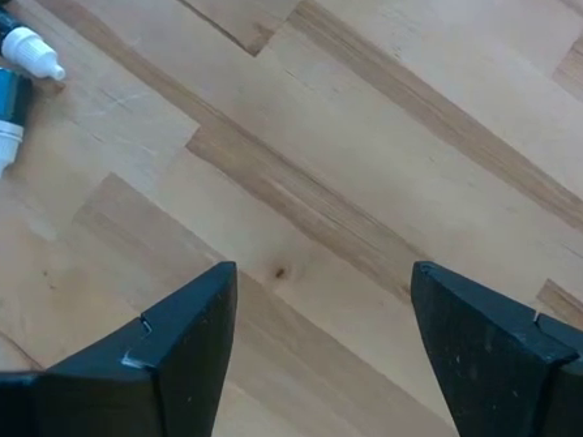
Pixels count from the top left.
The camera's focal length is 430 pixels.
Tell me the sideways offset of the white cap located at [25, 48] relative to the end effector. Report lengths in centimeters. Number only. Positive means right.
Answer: -13.2
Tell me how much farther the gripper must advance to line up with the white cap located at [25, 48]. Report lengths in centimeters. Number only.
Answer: 10.6
